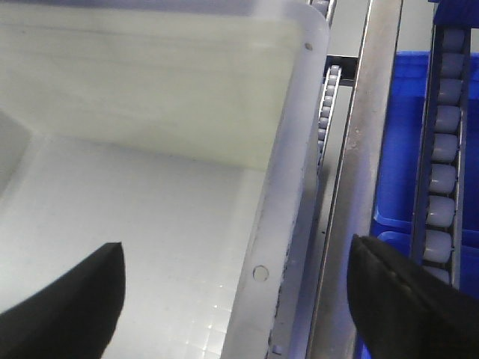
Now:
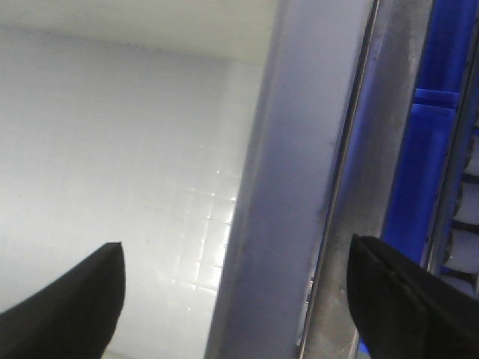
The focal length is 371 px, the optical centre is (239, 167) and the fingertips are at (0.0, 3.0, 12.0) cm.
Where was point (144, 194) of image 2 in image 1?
[169, 266]
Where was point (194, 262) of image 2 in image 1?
[205, 330]
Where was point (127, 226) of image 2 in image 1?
[151, 293]
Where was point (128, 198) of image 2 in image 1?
[155, 269]
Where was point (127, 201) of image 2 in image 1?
[154, 272]
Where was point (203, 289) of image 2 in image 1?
[211, 354]
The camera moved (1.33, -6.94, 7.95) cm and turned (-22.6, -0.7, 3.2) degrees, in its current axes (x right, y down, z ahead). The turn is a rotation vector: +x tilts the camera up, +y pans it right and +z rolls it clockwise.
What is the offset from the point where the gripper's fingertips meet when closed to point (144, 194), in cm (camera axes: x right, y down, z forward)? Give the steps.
Same point in image 1: (169, 266)
Lens distortion: small
Without the rotation = (169, 266) rotated by (22.6, 0.7, -3.2) degrees = (177, 121)
Disparity in y = 121 − 194 = -73 px
Pixels from centre = 121 − 167 = -46 px
Depth = (focal length × move down − pixels from centre × move ahead) / disparity = (371 × (-6.94) − (-46) × 7.95) / (-73) = (-2574.74 − (-365.7)) / (-73) = -2209.04 / (-73) = 30.3 cm
Right of the camera = (x − centre x) × depth / focal length = (144 − 239) × 30.3 / 371 = -7.8 cm
Down from the camera = (y − centre y) × depth / focal length = (194 − 167) × 30.3 / 371 = 2.2 cm
From the fingertips = (right, down, depth) − fingertips = (-7.8, 2.2, 30.3) − (0.0, 3.0, 12.0) = (-7.8, -0.8, 18.3) cm
Between the fingers? no
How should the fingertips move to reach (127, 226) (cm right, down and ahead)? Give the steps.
Same point in image 1: (151, 293)
Lens distortion: small
Without the rotation = (151, 293) rotated by (22.6, 0.7, -3.2) degrees = (163, 146)
Disparity in y = 146 − 226 = -80 px
Pixels from centre = 146 − 167 = -21 px
Depth = (focal length × move down − pixels from centre × move ahead) / disparity = (371 × (-6.94) − (-21) × 7.95) / (-80) = (-2574.74 − (-166.95)) / (-80) = -2407.79 / (-80) = 30.1 cm
Right of the camera = (x − centre x) × depth / focal length = (127 − 239) × 30.1 / 371 = -9.1 cm
Down from the camera = (y − centre y) × depth / focal length = (226 − 167) × 30.1 / 371 = 4.8 cm
From the fingertips = (right, down, depth) − fingertips = (-9.1, 4.8, 30.1) − (0.0, 3.0, 12.0) = (-9.1, 1.8, 18.1) cm
Between the fingers? no
